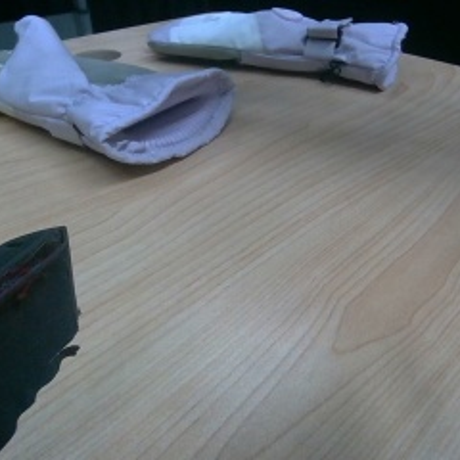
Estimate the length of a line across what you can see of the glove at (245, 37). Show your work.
True span ≈ 22.8 cm
Edges: (159, 27), (399, 57)
Span in pixels = √((399 − 159)² + (57 − 27)²) = 242 px
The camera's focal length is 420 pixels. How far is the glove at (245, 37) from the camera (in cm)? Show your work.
Distance from the camera = focal length × true span ÷ span in pixels = 420 × 22.8 ÷ 242 = 39.6 cm
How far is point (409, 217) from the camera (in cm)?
21.5
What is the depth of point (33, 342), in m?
0.071
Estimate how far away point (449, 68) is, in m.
0.413
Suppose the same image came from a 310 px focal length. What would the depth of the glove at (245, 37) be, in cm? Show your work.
Distance from the camera = focal length × true span ÷ span in pixels = 310 × 22.8 ÷ 242 = 29.2 cm
